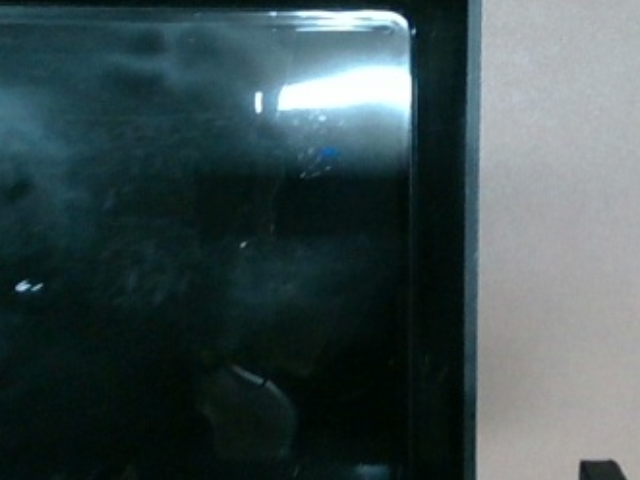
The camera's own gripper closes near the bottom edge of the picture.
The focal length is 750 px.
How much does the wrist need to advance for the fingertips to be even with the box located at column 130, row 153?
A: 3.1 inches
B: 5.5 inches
B

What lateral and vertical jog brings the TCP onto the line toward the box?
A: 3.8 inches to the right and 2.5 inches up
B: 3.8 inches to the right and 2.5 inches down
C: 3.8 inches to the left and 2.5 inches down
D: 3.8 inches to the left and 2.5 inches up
D

